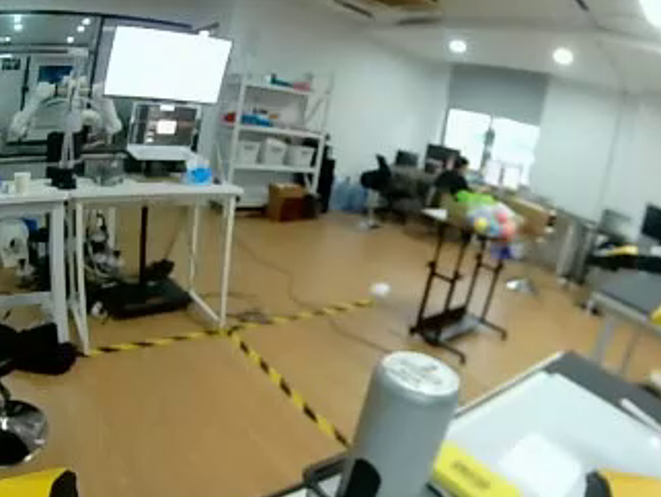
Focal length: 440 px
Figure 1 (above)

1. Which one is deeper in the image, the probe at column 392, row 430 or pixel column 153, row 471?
Pixel column 153, row 471
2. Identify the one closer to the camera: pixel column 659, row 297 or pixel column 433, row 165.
Pixel column 659, row 297
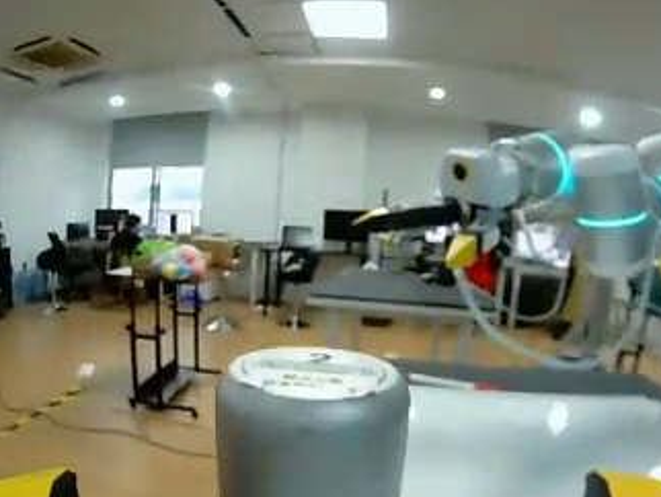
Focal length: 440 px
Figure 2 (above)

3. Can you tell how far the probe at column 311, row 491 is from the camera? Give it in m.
0.08 meters
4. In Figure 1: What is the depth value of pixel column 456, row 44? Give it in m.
4.68 meters
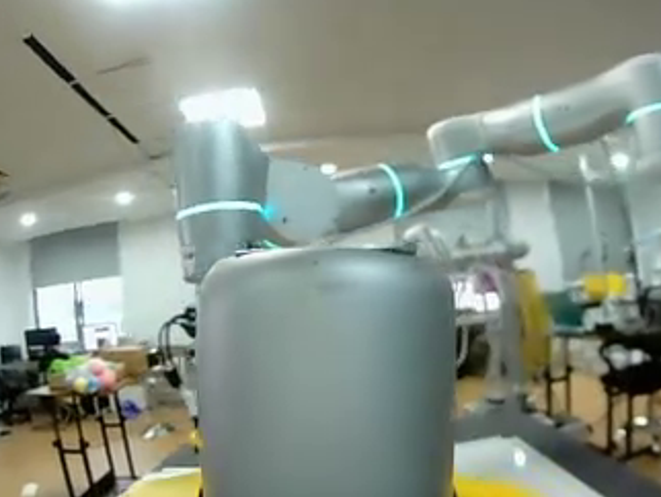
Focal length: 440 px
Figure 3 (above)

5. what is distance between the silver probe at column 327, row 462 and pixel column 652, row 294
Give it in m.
3.08 meters
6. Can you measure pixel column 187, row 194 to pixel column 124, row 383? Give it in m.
1.97 meters
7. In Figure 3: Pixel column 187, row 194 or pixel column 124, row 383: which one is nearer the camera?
Pixel column 187, row 194
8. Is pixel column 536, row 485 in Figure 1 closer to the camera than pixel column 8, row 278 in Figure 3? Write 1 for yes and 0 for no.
1
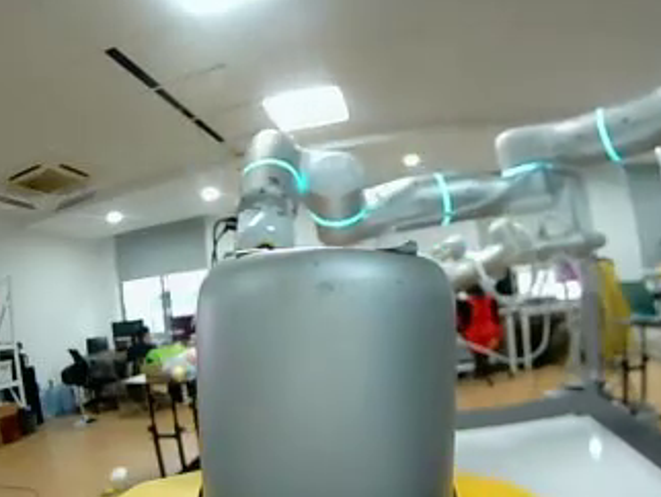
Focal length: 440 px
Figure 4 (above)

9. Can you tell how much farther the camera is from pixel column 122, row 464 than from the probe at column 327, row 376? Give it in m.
2.61 meters
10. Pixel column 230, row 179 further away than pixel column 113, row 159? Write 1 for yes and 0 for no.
1
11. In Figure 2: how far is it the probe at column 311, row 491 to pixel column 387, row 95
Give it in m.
4.90 meters
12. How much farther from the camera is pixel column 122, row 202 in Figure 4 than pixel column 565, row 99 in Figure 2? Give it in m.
0.71 meters
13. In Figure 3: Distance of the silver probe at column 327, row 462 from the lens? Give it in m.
0.06 meters
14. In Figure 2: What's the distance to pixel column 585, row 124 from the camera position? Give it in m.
4.34 meters
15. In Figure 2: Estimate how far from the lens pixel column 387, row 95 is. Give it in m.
4.61 meters
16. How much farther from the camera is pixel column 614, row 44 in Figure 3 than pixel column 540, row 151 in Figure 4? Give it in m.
1.71 meters
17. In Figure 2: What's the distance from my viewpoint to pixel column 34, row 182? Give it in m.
4.22 meters
